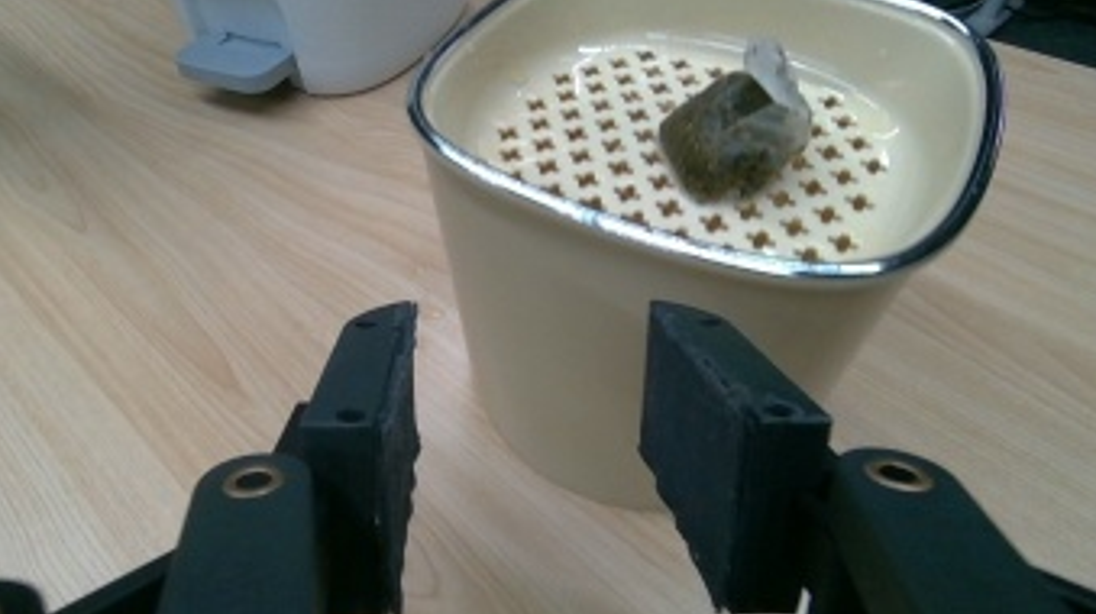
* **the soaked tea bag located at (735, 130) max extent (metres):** 0.043
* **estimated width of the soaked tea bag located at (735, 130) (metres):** 0.031
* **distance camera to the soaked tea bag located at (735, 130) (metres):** 0.195
